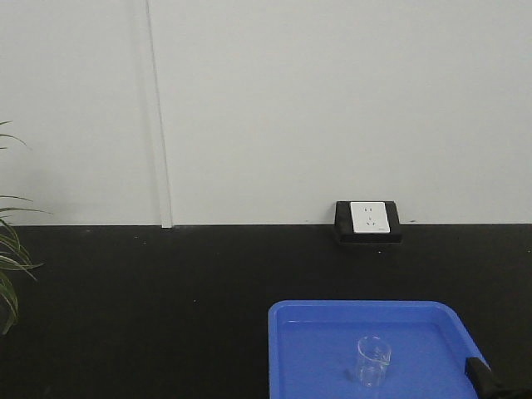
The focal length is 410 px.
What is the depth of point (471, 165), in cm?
100.8
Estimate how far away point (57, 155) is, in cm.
99.3
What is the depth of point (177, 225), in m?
1.058
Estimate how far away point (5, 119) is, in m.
0.942
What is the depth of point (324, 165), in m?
1.002
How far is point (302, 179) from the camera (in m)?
1.017
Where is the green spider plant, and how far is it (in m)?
(14, 249), 0.882 m
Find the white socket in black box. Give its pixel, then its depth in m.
(355, 221), 0.988 m
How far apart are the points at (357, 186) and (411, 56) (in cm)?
32.1
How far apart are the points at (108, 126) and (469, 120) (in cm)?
84.9
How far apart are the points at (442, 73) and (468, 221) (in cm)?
39.6
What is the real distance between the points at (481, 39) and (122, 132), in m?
0.829
